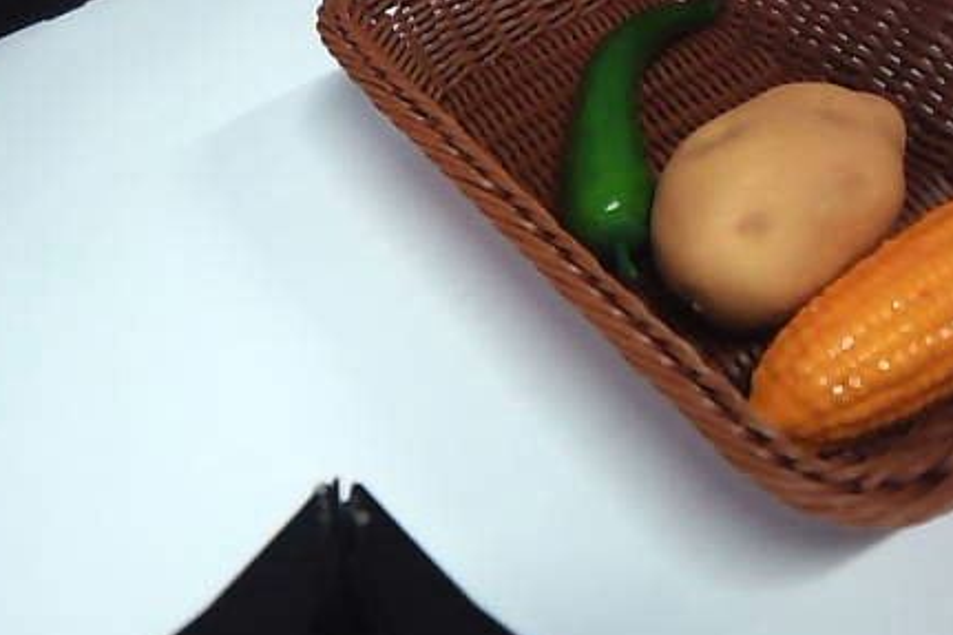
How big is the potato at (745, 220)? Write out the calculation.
True size ~ 8.8 cm
Opposite edges: (667, 284), (889, 104)
Apparent size = sqrt((889 - 667)**2 + (284 - 104)**2) = 286 px
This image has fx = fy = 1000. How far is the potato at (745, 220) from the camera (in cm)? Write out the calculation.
Depth = focal length * true size / apparent size = 1000 * 8.8 / 286 = 30.8 cm
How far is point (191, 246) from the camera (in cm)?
42.7
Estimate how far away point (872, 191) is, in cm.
29.6
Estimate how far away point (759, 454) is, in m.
0.263
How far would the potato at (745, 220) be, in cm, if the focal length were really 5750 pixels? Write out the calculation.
Depth = focal length * true size / apparent size = 5750 * 8.8 / 286 = 176.9 cm
